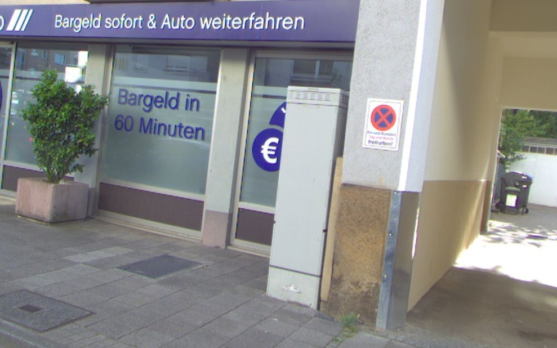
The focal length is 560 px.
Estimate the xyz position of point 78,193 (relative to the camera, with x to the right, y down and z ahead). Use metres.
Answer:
(-2.69, 0.26, 7.29)

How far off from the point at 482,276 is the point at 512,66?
25.4 feet

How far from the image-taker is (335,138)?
16.1 feet

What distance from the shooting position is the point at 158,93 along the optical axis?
8.89m

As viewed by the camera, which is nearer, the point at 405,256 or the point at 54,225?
the point at 405,256

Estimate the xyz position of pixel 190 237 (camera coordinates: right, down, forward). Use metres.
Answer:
(-1.16, 0.80, 7.19)

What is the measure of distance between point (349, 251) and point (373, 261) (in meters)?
0.21

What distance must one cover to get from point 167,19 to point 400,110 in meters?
3.39

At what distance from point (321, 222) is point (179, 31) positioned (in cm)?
310

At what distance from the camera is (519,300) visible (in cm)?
667

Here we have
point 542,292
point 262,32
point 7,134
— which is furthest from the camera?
point 7,134

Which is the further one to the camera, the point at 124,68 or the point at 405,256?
the point at 124,68

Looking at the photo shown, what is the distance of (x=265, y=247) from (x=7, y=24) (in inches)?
196

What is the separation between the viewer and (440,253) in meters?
6.89

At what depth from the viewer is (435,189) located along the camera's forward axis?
232 inches

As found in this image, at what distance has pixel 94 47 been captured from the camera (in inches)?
305

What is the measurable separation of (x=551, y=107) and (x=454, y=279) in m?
7.97

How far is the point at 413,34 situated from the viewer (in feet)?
15.1

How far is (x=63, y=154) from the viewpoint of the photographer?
280 inches

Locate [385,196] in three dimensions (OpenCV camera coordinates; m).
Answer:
(0.87, 0.17, 4.64)

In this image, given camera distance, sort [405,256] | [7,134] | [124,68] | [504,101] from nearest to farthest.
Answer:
[405,256]
[124,68]
[7,134]
[504,101]

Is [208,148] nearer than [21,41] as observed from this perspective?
Yes

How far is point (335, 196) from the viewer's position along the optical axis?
4887 mm
